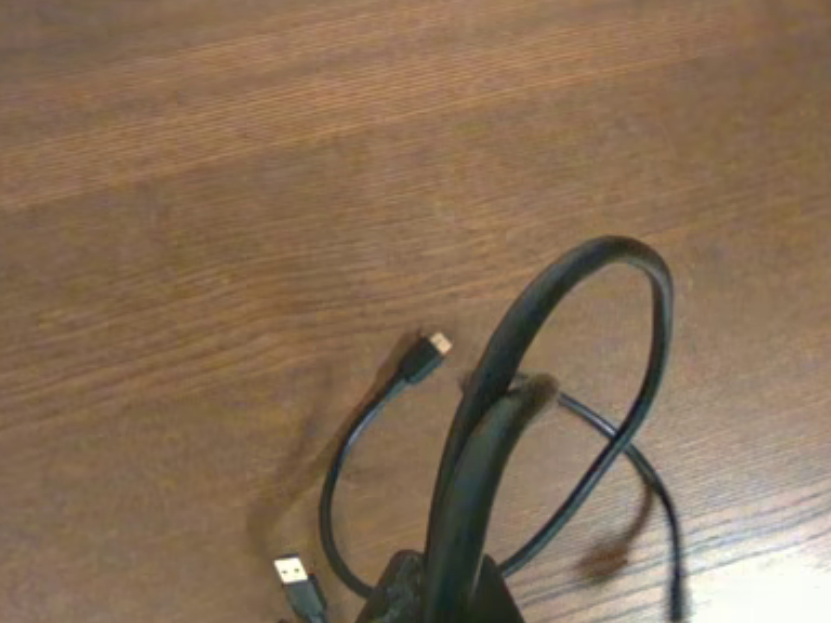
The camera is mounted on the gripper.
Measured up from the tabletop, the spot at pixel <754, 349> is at 0.0 cm.
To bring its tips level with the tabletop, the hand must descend 25.2 cm.
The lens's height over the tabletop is 34.9 cm.
